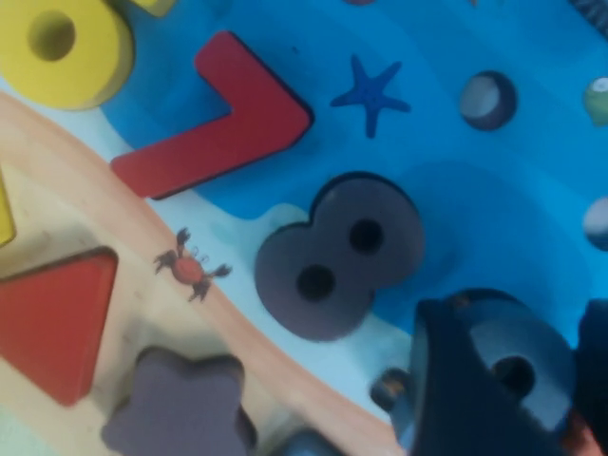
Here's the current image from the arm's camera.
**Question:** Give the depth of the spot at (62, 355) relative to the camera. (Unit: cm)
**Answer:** 13.7 centimetres

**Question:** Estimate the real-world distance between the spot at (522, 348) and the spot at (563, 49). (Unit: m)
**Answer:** 0.067 metres

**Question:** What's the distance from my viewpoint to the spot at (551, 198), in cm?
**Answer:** 13.4 centimetres

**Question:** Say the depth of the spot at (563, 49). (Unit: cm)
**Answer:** 13.0 centimetres

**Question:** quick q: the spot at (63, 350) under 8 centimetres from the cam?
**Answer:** no

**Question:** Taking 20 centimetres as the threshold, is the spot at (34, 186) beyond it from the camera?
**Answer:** no

